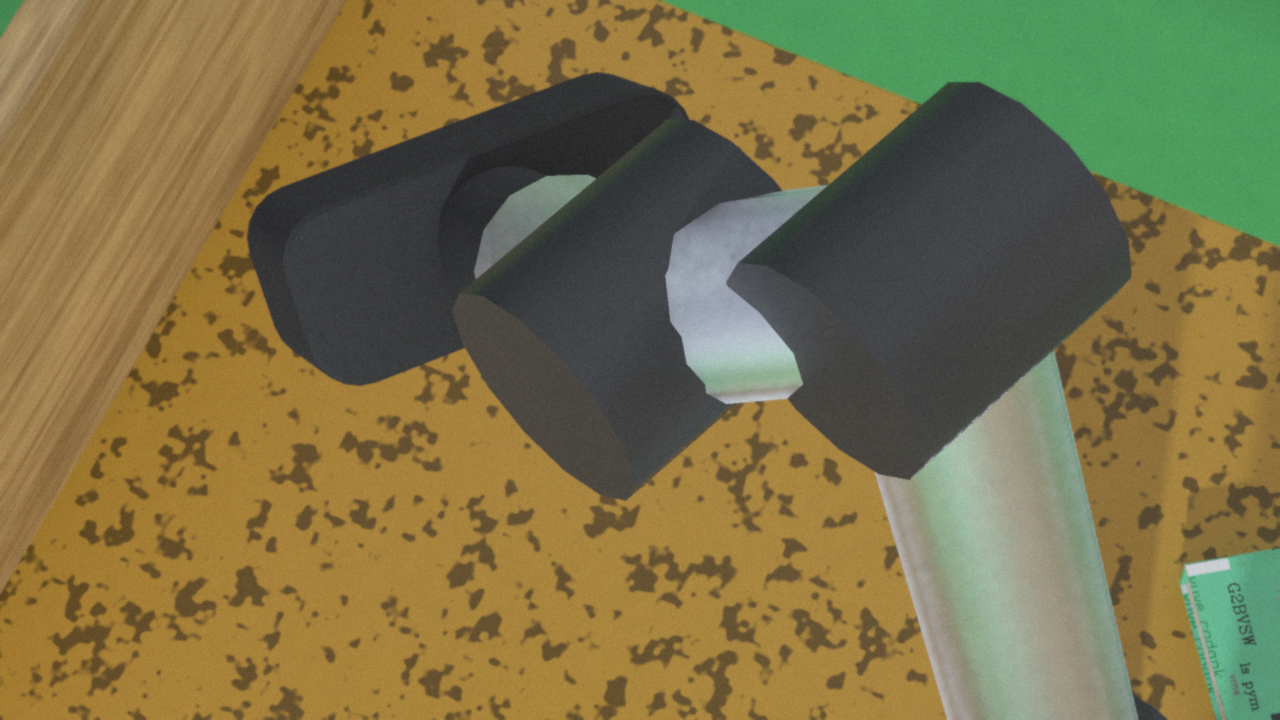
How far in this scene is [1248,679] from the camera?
142.0cm

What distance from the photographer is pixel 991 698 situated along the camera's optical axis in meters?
1.104

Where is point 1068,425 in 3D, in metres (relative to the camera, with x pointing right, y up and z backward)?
(0.115, -0.018, -1.049)

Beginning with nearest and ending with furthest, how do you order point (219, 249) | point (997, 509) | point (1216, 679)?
point (997, 509) < point (1216, 679) < point (219, 249)

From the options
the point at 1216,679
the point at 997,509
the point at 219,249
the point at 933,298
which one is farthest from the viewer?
the point at 219,249

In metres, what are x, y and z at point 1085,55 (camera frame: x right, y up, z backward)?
(0.298, 0.204, -2.617)

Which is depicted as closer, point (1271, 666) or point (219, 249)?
point (1271, 666)

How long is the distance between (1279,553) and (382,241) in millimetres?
435

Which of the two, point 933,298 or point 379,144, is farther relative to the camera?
point 379,144

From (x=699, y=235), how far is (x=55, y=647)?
0.506 metres

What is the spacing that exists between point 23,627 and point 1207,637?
43.6 centimetres

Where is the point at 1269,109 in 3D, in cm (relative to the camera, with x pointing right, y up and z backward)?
(41.8, 16.6, -259.8)

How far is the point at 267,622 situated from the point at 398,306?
0.314m

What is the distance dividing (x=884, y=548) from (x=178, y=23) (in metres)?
0.326

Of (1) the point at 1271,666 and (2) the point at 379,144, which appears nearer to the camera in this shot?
(1) the point at 1271,666

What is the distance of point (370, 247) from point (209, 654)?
1.079 feet

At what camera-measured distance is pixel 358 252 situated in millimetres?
1156

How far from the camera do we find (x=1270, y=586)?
1.436 metres

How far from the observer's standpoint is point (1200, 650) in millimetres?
1443

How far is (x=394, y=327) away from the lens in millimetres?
1164

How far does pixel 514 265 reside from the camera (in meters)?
1.027

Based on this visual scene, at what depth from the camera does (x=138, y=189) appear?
1422 millimetres

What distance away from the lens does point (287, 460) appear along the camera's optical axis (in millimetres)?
1478
